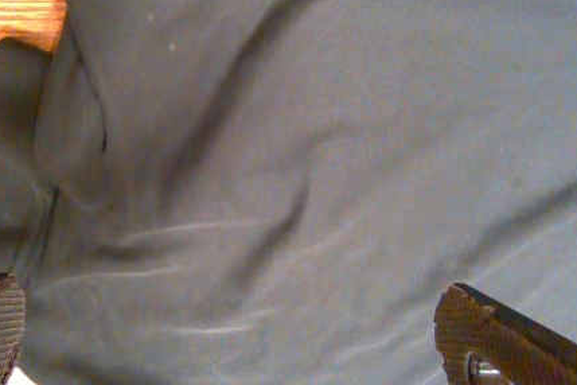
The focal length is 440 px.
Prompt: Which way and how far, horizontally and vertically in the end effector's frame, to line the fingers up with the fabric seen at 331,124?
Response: Right by 2.3in and down by 1.3in

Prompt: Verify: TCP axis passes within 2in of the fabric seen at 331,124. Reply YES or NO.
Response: NO

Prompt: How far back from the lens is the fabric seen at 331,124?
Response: About 10.4in

